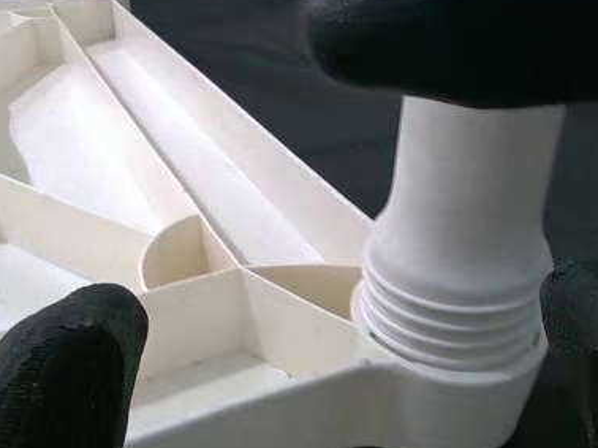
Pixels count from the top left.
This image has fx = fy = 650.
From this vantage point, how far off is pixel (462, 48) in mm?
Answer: 88mm
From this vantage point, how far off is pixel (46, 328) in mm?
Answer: 78mm
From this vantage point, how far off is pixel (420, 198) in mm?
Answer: 164mm
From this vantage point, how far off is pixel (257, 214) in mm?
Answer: 297mm
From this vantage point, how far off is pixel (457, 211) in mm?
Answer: 160mm
